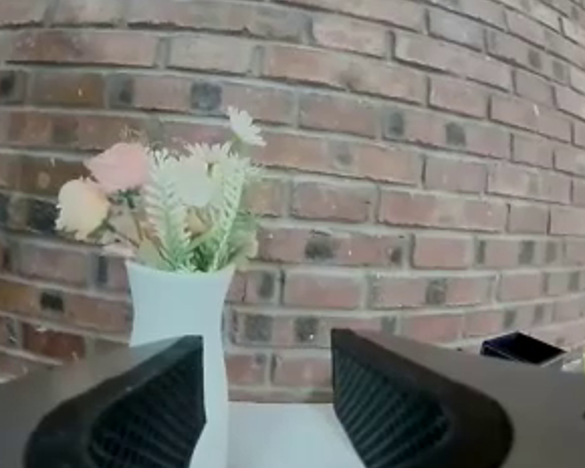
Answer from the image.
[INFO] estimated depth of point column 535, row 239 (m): 0.480
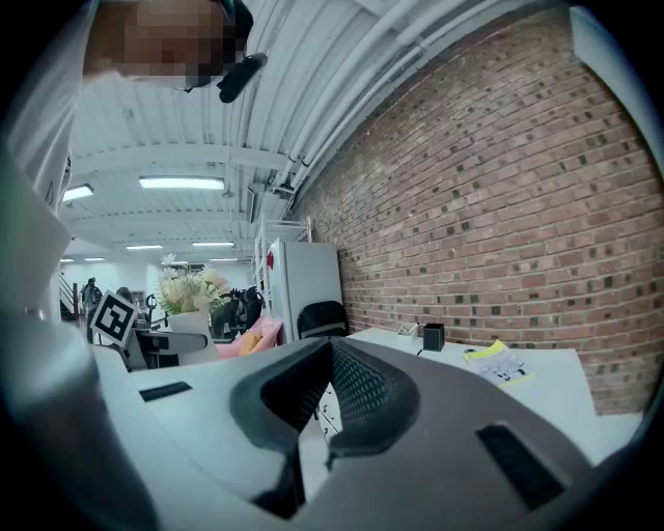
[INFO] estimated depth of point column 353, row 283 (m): 1.378
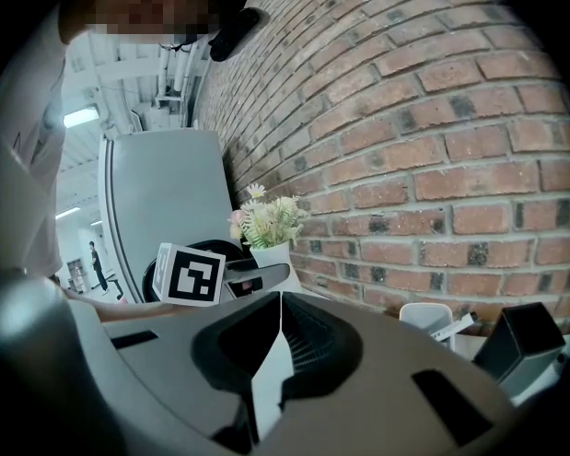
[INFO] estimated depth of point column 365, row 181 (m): 0.244
